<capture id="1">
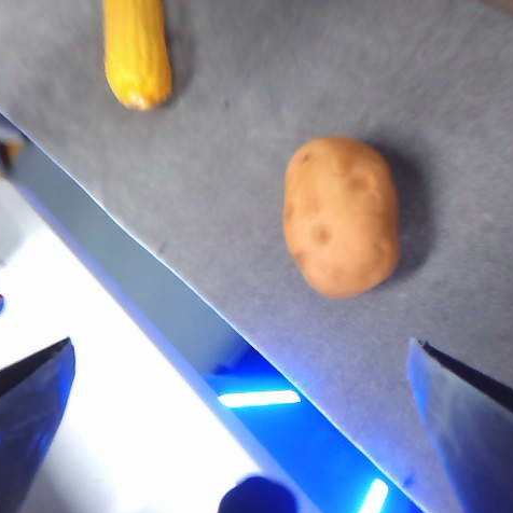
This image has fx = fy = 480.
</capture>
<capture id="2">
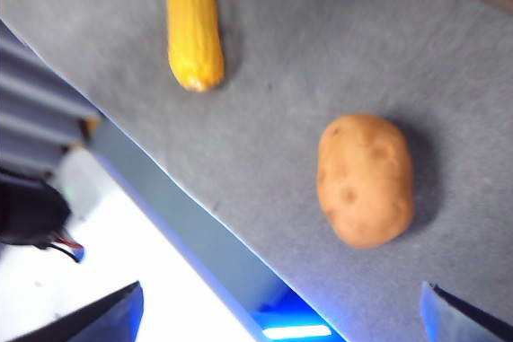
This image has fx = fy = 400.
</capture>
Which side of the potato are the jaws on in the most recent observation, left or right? left
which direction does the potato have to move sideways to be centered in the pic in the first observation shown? left
